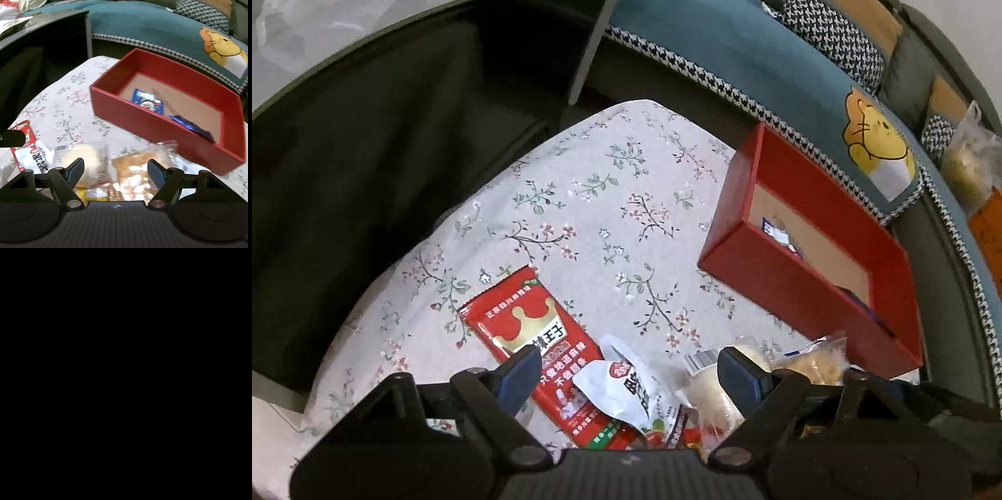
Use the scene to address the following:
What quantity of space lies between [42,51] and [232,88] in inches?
28.34

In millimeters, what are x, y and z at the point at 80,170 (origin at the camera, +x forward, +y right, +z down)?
(110, -36, 38)

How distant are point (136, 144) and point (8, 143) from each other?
0.192m

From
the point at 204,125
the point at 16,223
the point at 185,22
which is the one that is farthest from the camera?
the point at 185,22

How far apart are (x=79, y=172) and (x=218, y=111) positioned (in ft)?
1.140

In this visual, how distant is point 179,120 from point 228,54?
42.4cm

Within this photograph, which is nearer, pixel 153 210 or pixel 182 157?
pixel 153 210

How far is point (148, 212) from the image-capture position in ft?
0.164

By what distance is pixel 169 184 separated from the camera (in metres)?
0.073

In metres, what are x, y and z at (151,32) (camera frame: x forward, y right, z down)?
(0.431, 0.104, -0.331)

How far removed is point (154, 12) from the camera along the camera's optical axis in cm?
41.1

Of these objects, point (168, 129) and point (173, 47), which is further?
point (173, 47)

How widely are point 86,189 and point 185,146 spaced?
160 mm

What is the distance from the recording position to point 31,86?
0.418 m

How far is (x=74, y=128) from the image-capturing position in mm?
251

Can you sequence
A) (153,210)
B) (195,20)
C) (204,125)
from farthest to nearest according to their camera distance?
(195,20) > (204,125) > (153,210)

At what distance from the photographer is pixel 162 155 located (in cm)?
18.2

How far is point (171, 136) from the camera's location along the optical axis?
205 mm

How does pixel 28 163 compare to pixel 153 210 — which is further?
pixel 28 163

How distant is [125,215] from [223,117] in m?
0.355

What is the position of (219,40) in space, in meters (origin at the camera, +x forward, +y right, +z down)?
(0.363, 0.351, -0.303)

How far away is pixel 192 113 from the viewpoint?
0.292 metres
